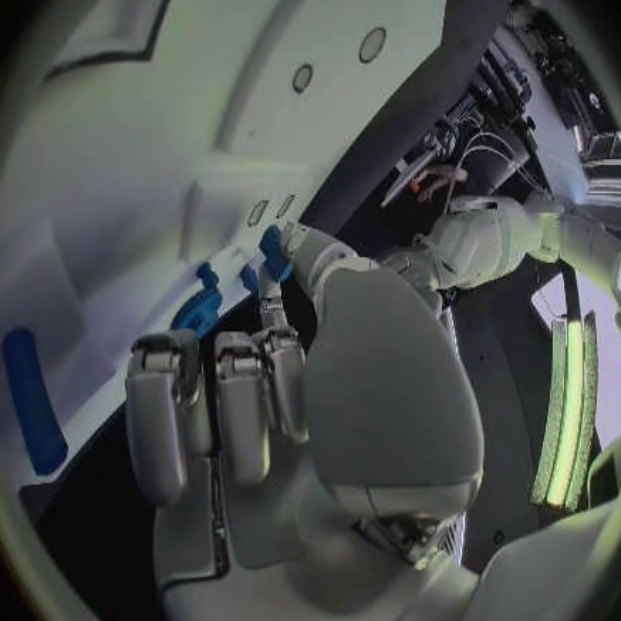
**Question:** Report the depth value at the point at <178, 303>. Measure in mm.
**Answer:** Relative to the camera, the point at <178, 303> sits at a depth of 147 mm.

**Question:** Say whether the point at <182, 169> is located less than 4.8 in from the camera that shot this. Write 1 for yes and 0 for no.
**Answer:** 1

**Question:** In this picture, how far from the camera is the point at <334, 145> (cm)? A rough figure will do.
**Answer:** The point at <334, 145> sits 15 cm from the camera.

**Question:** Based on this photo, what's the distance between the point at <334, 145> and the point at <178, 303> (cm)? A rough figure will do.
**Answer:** The 3D distance between the point at <334, 145> and the point at <178, 303> comes to 18 cm.

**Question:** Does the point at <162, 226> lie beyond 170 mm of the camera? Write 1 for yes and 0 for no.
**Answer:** 0

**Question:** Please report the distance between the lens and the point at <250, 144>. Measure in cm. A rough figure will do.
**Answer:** The estimated depth of the point at <250, 144> from the camera is 8 cm.

